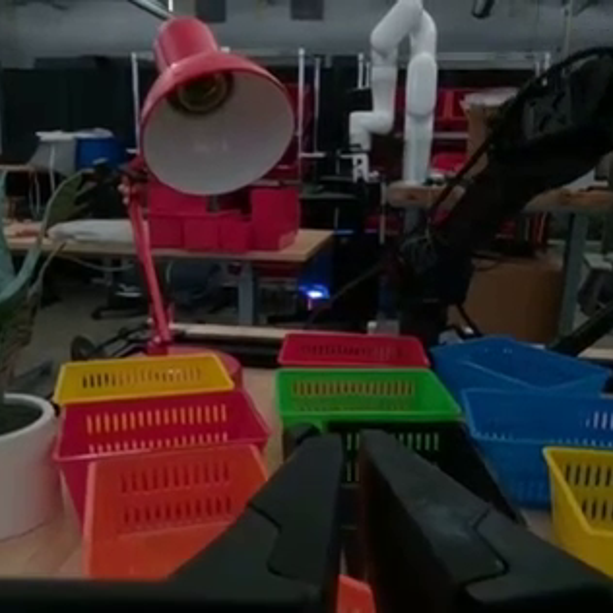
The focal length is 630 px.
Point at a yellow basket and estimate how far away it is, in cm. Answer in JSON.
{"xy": [140, 377], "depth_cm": 66.7}
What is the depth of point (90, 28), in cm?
424.0
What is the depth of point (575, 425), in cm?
62.0
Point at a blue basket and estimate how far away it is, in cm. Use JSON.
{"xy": [520, 423], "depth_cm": 63.8}
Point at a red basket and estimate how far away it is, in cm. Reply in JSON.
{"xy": [309, 348], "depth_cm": 73.3}
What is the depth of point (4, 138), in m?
4.44
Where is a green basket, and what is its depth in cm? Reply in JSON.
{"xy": [322, 394], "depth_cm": 66.0}
